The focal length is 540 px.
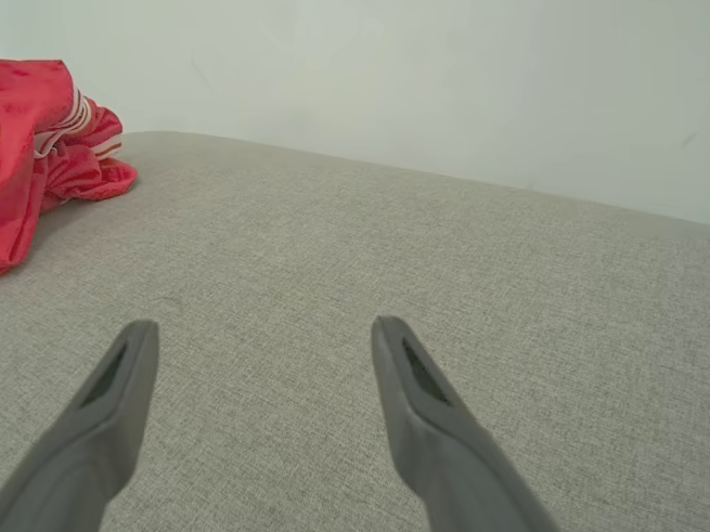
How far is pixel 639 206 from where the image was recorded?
1.861 feet

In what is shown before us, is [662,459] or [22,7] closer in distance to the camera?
[662,459]

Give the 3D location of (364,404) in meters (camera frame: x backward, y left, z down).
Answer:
(-0.215, -0.004, 0.057)

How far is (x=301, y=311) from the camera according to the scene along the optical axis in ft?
0.874

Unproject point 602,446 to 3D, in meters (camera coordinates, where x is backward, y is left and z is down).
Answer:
(-0.197, -0.089, 0.065)

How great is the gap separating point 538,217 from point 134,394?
30.6 centimetres

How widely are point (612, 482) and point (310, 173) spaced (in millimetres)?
307

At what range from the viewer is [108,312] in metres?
0.276

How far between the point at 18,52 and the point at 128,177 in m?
0.732

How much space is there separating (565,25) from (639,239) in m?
0.294

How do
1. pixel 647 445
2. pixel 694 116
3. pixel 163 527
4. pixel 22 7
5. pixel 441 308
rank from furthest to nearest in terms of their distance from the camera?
pixel 22 7 > pixel 694 116 > pixel 441 308 > pixel 647 445 > pixel 163 527

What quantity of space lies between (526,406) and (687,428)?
0.056 metres

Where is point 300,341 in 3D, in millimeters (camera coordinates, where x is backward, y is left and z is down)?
(-248, 26, 36)

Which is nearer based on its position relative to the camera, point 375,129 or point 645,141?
point 645,141

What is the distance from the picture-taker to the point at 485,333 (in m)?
0.248

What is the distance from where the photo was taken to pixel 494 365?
23.1cm

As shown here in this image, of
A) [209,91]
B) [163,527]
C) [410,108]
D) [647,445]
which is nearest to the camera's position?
[163,527]

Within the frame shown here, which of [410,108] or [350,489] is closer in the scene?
[350,489]

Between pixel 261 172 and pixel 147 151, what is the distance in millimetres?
151

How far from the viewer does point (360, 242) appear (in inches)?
12.74

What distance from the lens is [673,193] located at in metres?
0.548

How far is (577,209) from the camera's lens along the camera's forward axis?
1.184ft

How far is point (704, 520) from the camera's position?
17.3 centimetres
